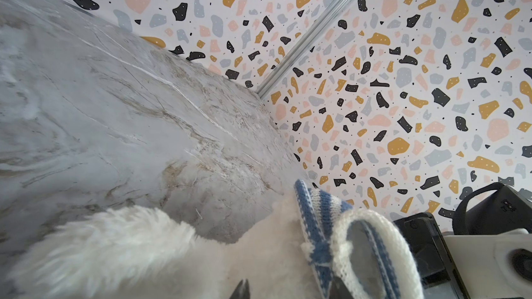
Quick check: fingertips to the hollow sleeve at x=408, y=267, along the approach axis, how far? I need it in inches.
-> 0.3 in
how much do we shift the wrist sideways to center the fingers on the hollow sleeve at x=408, y=267
A. 2.2 in left
B. 2.2 in right
-> B. 2.2 in right
